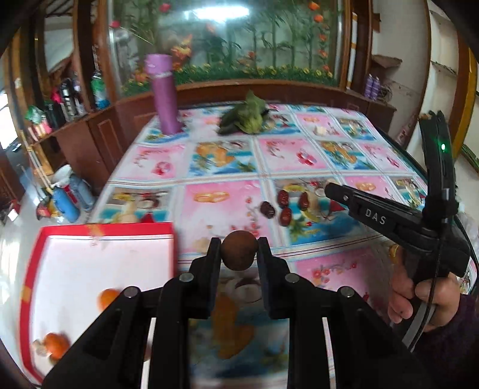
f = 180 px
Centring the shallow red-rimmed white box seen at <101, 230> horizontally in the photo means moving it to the right.
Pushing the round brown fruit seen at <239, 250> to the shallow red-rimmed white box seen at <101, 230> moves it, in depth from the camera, farther
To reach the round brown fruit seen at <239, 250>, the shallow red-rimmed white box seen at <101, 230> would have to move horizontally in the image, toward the right.
